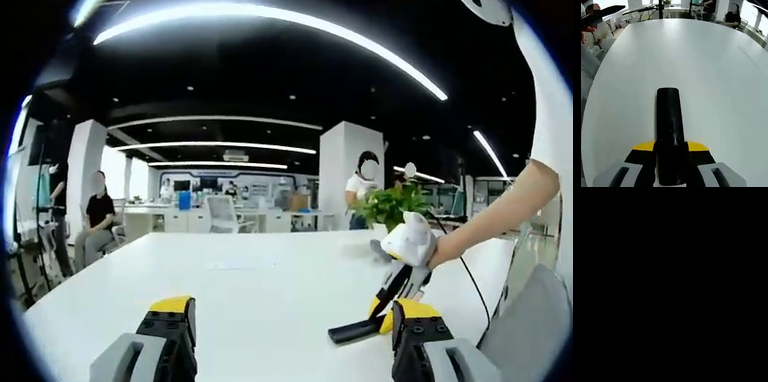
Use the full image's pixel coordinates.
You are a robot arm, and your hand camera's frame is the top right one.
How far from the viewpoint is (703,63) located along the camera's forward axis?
0.229 metres

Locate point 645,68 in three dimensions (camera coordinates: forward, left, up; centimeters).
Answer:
(20.8, 6.9, 6.0)

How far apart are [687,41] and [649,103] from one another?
262mm

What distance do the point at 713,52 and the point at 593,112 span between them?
0.370 metres

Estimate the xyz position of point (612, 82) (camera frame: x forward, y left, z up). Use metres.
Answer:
(0.182, 0.143, 0.026)

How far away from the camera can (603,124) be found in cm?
12.8

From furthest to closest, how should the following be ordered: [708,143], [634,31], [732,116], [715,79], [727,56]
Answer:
[634,31], [727,56], [715,79], [732,116], [708,143]

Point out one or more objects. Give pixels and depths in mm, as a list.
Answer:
- slim black remote control (669, 124): 117 mm

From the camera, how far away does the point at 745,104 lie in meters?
0.164

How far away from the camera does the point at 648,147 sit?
85 mm

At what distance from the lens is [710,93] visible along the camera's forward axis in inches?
6.91

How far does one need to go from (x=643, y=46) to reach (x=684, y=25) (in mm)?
339

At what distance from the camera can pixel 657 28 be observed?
387mm

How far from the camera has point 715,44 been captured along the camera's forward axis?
307mm

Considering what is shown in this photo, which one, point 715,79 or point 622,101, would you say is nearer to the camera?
point 622,101

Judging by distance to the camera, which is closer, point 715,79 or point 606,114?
point 606,114

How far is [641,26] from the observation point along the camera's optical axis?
429 millimetres

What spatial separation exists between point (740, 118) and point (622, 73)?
279mm
